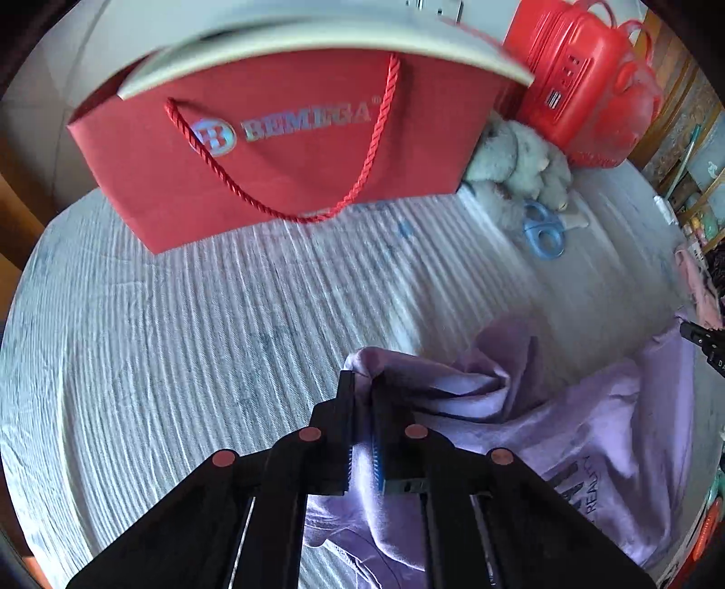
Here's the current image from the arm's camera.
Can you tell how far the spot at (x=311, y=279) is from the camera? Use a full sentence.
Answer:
The distance from the camera to the spot at (x=311, y=279) is 19.2 cm.
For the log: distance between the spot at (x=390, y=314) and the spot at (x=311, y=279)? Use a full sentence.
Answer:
In the real scene, the spot at (x=390, y=314) and the spot at (x=311, y=279) are separated by 5.9 cm, point to point.
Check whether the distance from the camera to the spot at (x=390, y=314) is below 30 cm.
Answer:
yes
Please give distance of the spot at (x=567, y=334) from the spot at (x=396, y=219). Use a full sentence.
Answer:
As the crow flies, the spot at (x=567, y=334) to the spot at (x=396, y=219) is 17.7 cm.
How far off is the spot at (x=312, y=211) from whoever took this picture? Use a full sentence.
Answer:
The range from the camera to the spot at (x=312, y=211) is 20.6 cm.
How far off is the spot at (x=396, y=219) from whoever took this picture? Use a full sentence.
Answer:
The spot at (x=396, y=219) has a depth from the camera of 21.8 cm.
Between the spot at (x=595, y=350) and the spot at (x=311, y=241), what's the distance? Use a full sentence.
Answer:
The 3D distance between the spot at (x=595, y=350) and the spot at (x=311, y=241) comes to 26.7 cm.
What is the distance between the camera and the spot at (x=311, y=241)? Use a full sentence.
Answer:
The camera sees the spot at (x=311, y=241) at a depth of 20.5 cm.
